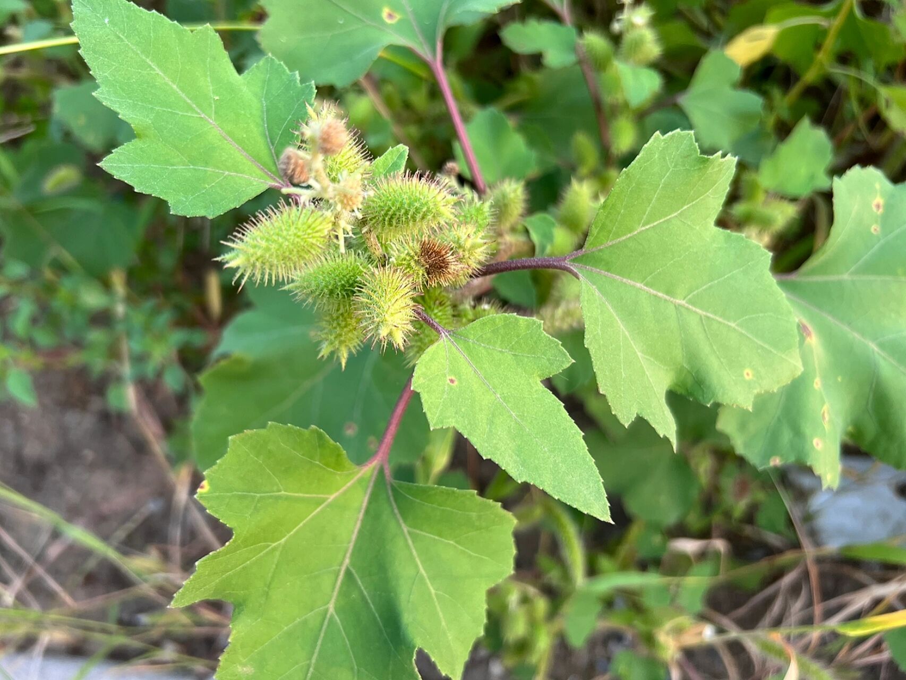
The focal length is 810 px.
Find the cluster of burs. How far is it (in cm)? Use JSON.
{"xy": [372, 240], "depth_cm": 18.4}
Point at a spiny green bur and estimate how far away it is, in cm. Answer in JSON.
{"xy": [277, 244], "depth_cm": 16.3}
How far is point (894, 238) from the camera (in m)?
0.230
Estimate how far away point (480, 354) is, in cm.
17.6
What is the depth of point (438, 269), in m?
0.181
